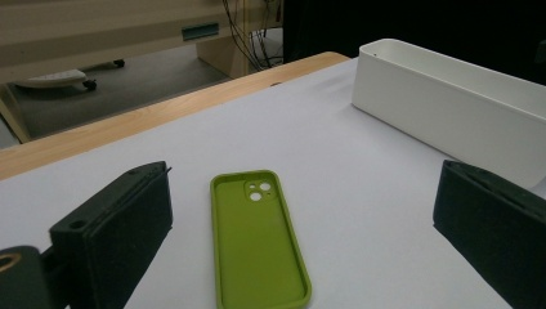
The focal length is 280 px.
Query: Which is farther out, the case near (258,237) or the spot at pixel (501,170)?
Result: The spot at pixel (501,170).
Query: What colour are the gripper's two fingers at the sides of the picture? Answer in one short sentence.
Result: The gripper's fingers are black.
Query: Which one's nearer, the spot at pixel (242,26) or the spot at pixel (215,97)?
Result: The spot at pixel (215,97).
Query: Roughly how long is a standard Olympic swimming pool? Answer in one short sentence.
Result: An Olympic swimming pool is 50 metres long.
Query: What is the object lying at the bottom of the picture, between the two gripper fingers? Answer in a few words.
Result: A green phone case
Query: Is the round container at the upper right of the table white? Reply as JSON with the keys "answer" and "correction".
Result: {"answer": "yes, it is white", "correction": "the container is not round; it is long and rectangular"}
